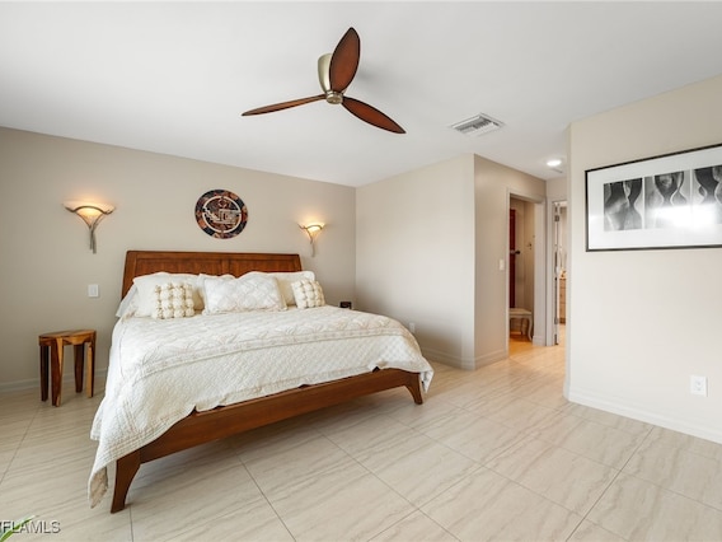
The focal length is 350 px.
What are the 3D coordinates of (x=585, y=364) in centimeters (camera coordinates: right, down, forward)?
(191, 79, 284)

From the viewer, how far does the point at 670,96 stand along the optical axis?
7.73ft

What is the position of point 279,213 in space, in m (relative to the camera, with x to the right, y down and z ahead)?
(-1.09, -0.78, 4.73)

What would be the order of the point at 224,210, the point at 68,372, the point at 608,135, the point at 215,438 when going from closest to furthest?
the point at 215,438
the point at 608,135
the point at 68,372
the point at 224,210

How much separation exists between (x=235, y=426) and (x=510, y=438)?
179cm

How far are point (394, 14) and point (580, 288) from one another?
2493mm

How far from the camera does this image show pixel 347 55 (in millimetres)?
1738

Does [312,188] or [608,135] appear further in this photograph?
[312,188]

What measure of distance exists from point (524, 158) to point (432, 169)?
41.0 inches

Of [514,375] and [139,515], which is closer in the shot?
[139,515]

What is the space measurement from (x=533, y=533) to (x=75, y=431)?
2955 mm

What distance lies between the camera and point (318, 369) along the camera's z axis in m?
2.44

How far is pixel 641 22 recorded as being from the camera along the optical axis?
5.67 feet

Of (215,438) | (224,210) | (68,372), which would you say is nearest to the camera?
(215,438)

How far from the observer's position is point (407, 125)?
309 cm

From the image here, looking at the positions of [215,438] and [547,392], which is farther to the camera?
[547,392]

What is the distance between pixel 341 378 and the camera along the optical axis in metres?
2.55

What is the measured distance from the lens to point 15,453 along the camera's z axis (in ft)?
7.46

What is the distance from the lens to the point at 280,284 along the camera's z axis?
13.0 feet

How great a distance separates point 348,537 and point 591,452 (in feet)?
5.34

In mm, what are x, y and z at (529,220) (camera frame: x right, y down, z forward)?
(2840, -843, 5666)

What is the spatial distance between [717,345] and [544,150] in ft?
7.49

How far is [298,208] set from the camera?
4.89 m
